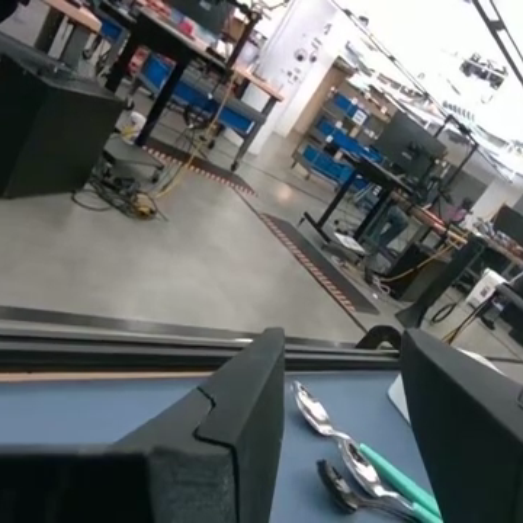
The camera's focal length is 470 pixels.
### From the wrist camera, does the black spoon show up left or right of the gripper?
Right.

### Up-down offset from the TCP line to the black spoon, per the wrist camera?
Moving 23.0 cm down aligns it.

### Is the black spoon still farther away than 30 cm along the line the tool tip is pointing? (Y/N)
N

